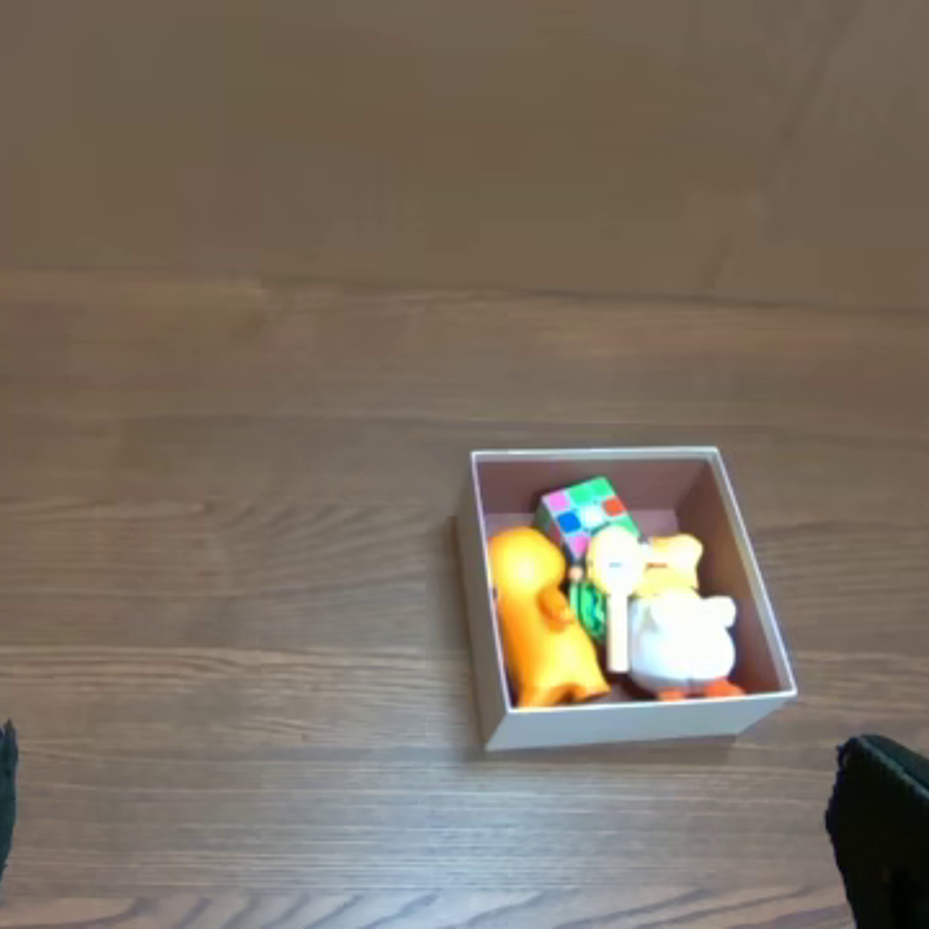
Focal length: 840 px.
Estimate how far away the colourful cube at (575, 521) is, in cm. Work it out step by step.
Actual size: about 6.1 cm
Opposite edges: (547, 535), (617, 501)
Size in pixels = sqrt((617 - 547)^2 + (535 - 501)^2) = 78 px
Depth = focal length * actual size / size in pixels = 840 * 6.1 / 78 = 65.7 cm
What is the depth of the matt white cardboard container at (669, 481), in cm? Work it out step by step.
Actual size: about 20.6 cm
Opposite edges: (615, 449), (636, 738)
Size in pixels = sqrt((636 - 615)^2 + (738 - 449)^2) = 290 px
Depth = focal length * actual size / size in pixels = 840 * 20.6 / 290 = 59.7 cm
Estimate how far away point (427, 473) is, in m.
0.703
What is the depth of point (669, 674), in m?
0.564
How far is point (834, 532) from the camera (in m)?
0.713
